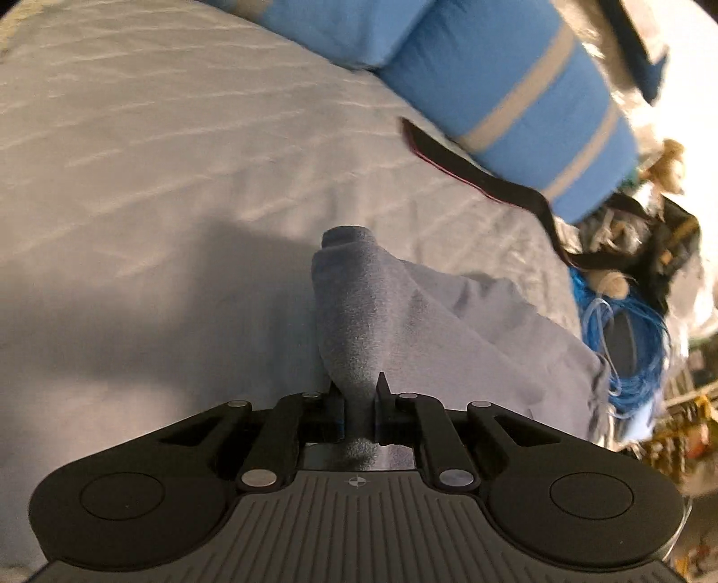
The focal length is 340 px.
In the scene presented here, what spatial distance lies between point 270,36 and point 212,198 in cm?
29.5

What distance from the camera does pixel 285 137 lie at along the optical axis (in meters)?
0.281

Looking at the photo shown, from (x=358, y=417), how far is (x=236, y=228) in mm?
165

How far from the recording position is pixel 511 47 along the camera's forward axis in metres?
0.357

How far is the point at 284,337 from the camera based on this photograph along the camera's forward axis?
0.210m

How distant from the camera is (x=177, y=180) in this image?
20.1cm

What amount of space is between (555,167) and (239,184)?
586mm

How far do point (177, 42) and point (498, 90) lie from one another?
0.452 m

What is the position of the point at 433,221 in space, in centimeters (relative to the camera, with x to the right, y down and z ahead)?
(9.3, -9.4, 39.1)

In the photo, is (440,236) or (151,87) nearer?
(151,87)

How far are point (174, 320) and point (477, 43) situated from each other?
50.8 centimetres

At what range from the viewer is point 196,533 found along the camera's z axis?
4.1 centimetres

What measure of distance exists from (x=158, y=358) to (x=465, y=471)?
16.3 centimetres

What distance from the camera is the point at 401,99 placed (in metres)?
0.445

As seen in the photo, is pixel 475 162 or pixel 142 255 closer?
pixel 142 255

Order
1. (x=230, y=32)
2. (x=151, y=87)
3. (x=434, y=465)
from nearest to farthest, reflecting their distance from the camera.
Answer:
(x=434, y=465) < (x=151, y=87) < (x=230, y=32)

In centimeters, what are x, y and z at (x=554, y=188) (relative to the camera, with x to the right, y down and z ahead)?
(40.5, -22.7, 57.0)

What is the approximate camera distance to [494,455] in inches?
2.64

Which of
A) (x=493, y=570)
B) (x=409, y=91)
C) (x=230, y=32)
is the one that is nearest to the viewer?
(x=493, y=570)

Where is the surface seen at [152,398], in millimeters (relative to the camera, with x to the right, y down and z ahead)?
(-108, 53, 148)

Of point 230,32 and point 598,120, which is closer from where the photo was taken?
point 230,32

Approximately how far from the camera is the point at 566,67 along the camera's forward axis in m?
0.380

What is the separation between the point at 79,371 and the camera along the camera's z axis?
0.125 m
